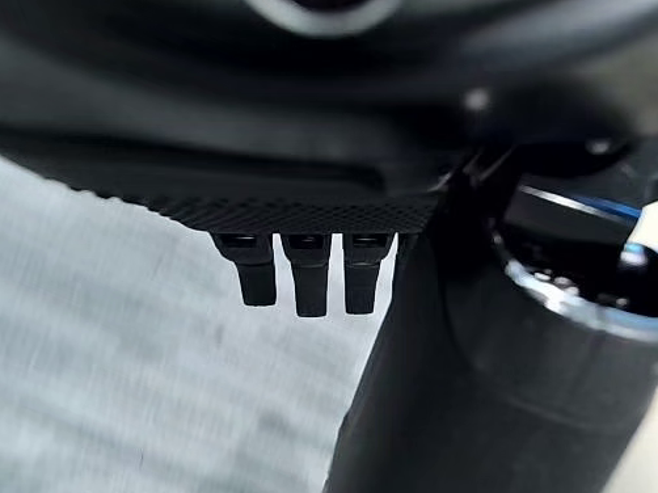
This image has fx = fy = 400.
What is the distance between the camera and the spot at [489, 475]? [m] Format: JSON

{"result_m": 0.059}

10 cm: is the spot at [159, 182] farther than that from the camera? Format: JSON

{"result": false}

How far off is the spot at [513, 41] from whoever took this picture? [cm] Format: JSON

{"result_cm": 4.6}

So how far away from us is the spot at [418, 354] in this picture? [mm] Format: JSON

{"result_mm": 63}

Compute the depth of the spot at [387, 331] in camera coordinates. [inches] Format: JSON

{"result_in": 2.9}

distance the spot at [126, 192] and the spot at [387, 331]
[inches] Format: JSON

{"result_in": 2.0}

